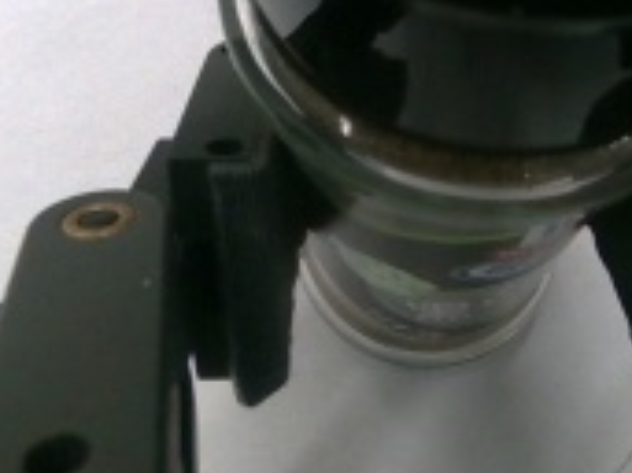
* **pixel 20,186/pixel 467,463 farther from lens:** pixel 20,186
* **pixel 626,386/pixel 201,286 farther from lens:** pixel 626,386
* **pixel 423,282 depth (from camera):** 0.08 m
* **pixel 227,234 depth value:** 0.06 m
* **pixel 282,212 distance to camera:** 0.07 m
